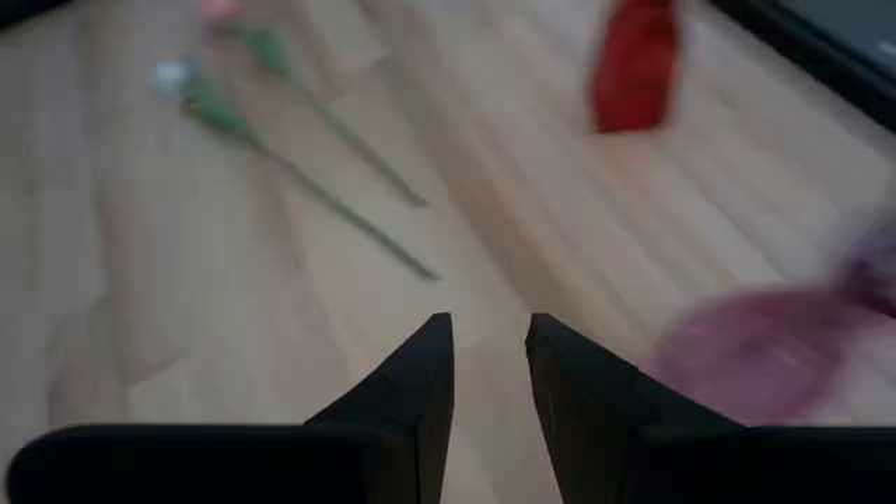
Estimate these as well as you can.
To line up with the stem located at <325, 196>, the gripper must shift left.
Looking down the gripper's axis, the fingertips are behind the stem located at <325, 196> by 235 mm.
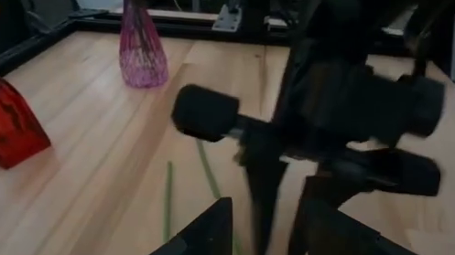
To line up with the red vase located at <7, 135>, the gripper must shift left.
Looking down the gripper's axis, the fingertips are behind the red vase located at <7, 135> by 188 mm.
